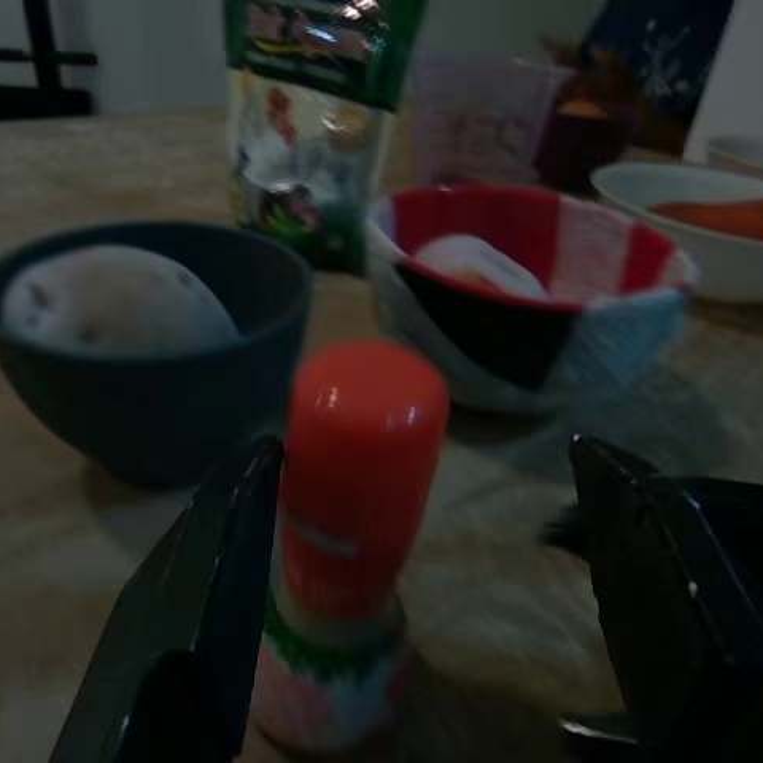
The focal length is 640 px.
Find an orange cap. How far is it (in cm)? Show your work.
Pixel: (369, 412)
Endpoints: (284, 469), (428, 488)
Apparent span = √((428 − 284)² + (488 − 469)²) = 145 px
Physical span ≈ 2.6 cm
Distance from the camera = focal length × physical span / apparent span = 640 × 2.6 / 145 = 11.5 cm
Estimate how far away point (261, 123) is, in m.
0.368
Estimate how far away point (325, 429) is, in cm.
10.5
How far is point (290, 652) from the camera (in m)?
0.139
